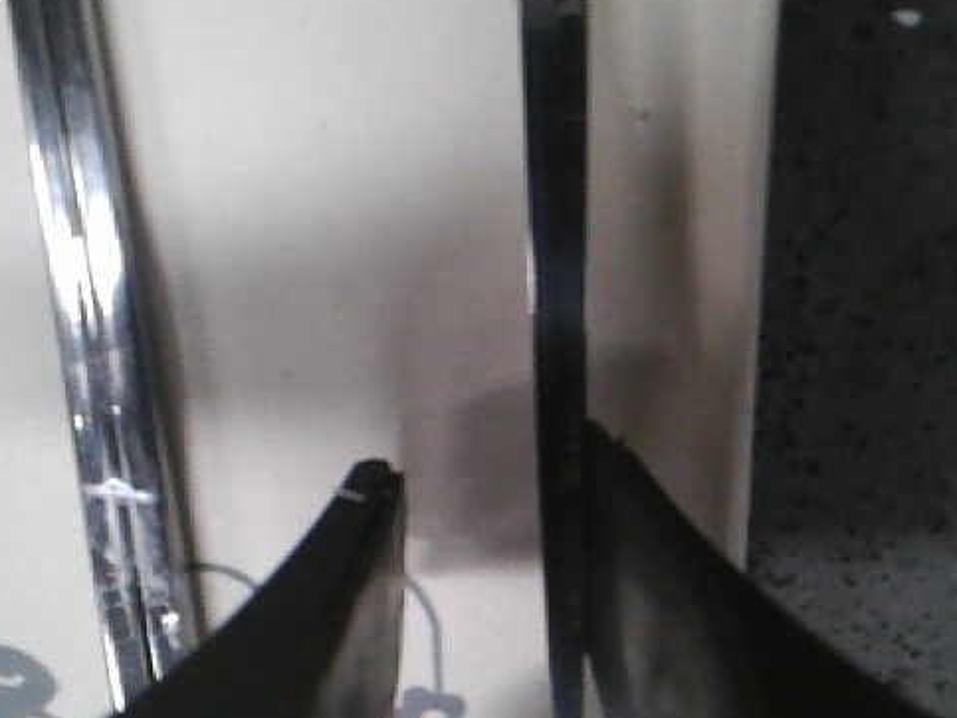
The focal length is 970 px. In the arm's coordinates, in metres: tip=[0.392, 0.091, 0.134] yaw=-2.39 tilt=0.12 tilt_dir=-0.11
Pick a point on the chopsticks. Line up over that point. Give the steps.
Chopsticks: pixel (80, 270)
Where the gripper would land: (511, 474)
Error right in the picture ≈ -0.053 m
Error up in the picture ≈ 0.031 m
Picture right, in the arm's axes = (cos(yaw), sin(yaw)) = (cos(-2.39), sin(-2.39)) = (-0.731, -0.683)
Picture up, in the arm's axes = (-sin(yaw), cos(yaw)) = (0.683, -0.731)
Move = error right * picture right + error up * picture up = -0.053 * (-0.731, -0.683) + 0.031 * (0.683, -0.731) = (0.060, 0.014) m
Goal = tip + move = (0.392, 0.091) + (0.060, 0.014) = (0.452, 0.105) m
Distance to move = sqrt(0.060^2 + 0.014^2) = 0.062 m
Already lined up (within 0.02 m)? 0.062 >= 0.02, so no
